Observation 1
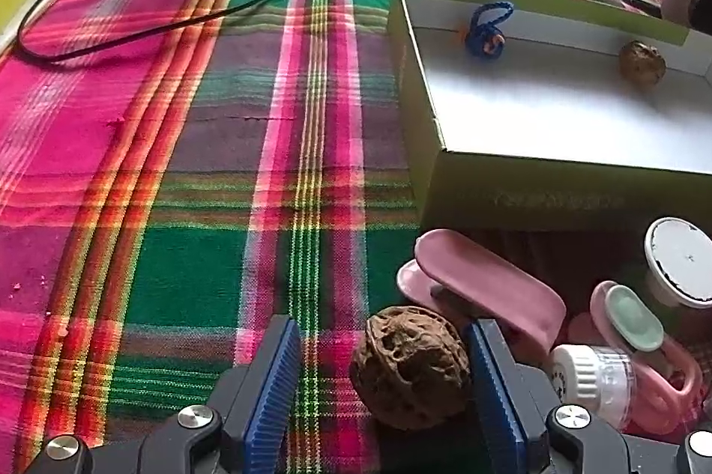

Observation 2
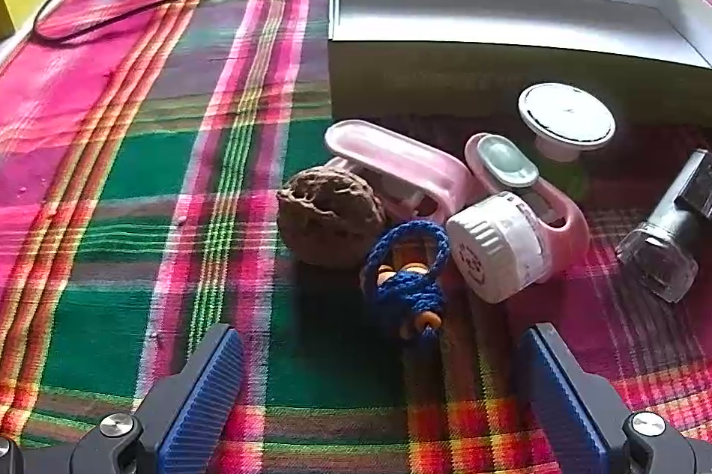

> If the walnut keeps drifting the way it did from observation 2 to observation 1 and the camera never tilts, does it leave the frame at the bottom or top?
Bottom.
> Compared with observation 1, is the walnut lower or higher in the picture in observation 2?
Higher.
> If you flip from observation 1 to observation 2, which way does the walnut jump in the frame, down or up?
Up.
